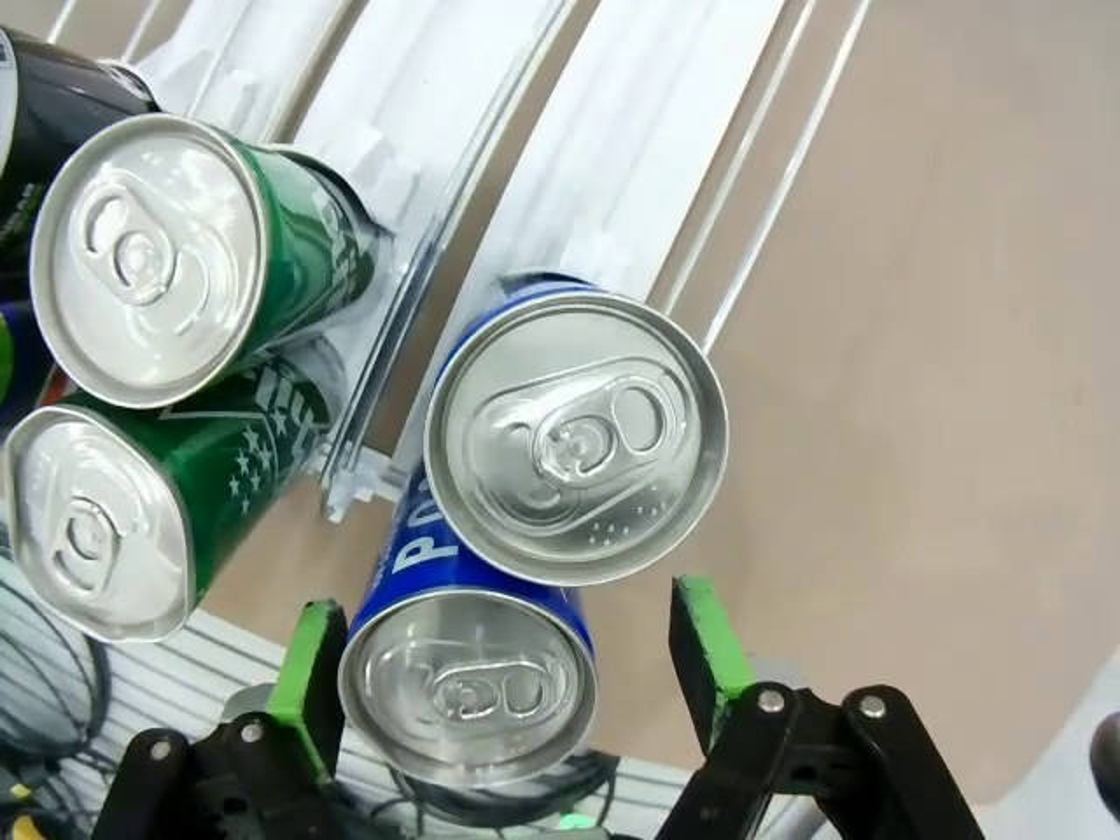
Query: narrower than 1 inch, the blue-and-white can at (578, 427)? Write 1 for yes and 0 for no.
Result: 0
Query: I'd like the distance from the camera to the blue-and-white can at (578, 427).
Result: 4.0 inches
